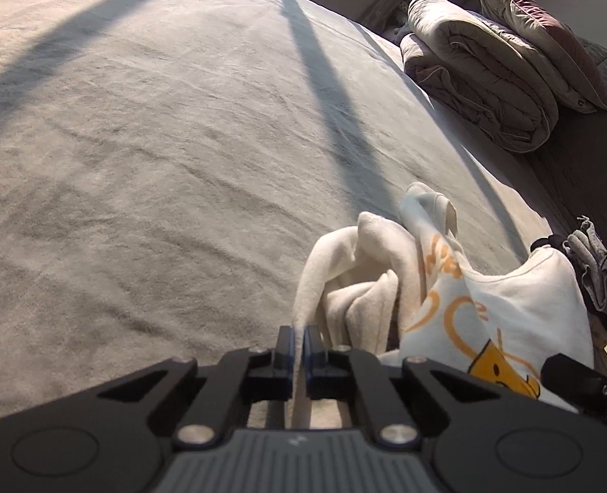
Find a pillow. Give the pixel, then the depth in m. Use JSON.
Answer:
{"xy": [542, 35], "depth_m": 0.662}

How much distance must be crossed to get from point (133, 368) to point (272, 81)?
0.361 m

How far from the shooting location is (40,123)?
0.182 metres

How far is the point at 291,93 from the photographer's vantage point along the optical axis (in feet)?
1.267

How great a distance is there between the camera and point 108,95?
0.763ft

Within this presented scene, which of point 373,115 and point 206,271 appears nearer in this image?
point 206,271

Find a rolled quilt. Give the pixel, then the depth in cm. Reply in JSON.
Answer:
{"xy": [482, 68], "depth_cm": 77.9}

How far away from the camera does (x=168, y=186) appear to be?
0.207m

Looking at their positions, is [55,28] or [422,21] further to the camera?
[422,21]

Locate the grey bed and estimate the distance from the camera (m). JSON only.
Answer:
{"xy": [139, 133], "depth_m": 0.224}

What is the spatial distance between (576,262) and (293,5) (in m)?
0.952

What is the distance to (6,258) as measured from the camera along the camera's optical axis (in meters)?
0.124

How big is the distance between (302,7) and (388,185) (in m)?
0.869

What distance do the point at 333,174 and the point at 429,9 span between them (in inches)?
38.70

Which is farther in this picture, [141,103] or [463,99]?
[463,99]

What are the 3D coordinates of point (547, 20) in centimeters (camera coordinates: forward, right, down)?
(63.9, 69.6, -64.4)

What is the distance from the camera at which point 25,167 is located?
15.7 cm

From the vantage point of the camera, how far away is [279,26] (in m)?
0.596

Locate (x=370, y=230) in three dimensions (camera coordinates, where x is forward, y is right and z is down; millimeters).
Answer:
(198, 38, -9)

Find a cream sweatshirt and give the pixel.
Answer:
(478, 295)

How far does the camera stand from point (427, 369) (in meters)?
0.087
